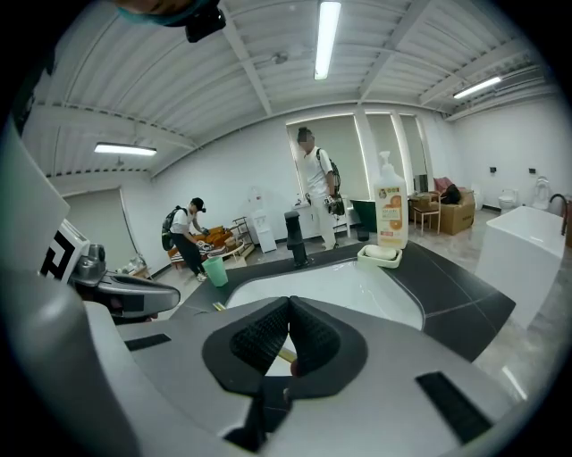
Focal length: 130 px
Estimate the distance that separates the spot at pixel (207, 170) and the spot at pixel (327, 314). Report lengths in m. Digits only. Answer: 3.71
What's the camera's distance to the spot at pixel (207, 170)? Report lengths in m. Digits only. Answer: 2.84
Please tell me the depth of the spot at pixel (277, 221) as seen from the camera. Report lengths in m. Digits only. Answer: 3.05
